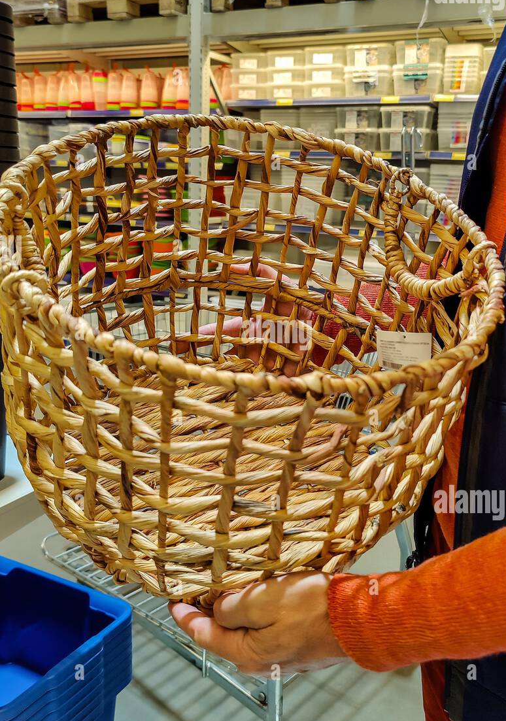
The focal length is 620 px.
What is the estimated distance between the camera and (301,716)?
133 cm

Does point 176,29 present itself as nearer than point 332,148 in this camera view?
No

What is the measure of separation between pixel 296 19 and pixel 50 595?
2269mm

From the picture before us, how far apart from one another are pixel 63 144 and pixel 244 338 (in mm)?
404

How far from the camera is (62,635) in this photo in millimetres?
928

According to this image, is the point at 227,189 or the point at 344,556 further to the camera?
the point at 227,189

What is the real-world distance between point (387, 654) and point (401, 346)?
0.29 m

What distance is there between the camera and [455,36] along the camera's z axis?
271cm

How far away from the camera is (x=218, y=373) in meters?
0.35

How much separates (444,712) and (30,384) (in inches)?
23.7

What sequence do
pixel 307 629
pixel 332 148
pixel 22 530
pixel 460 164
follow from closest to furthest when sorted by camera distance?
1. pixel 307 629
2. pixel 332 148
3. pixel 22 530
4. pixel 460 164

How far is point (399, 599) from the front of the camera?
438 mm

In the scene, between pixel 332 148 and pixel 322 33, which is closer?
pixel 332 148

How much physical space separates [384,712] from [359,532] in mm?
1091

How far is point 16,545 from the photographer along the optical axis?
1805 mm

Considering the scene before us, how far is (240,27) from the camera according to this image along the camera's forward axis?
8.18 ft

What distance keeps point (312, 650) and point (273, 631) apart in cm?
4

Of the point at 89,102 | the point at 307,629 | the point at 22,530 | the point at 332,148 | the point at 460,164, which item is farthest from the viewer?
the point at 89,102

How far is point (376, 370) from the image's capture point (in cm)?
78

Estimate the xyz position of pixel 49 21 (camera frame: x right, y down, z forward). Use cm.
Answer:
(-95, -158, 294)

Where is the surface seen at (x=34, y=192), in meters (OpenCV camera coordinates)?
(-0.22, -0.17, 0.64)

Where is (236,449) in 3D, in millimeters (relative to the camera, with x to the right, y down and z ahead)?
(-10, 54, 377)

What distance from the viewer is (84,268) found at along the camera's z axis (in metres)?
3.61
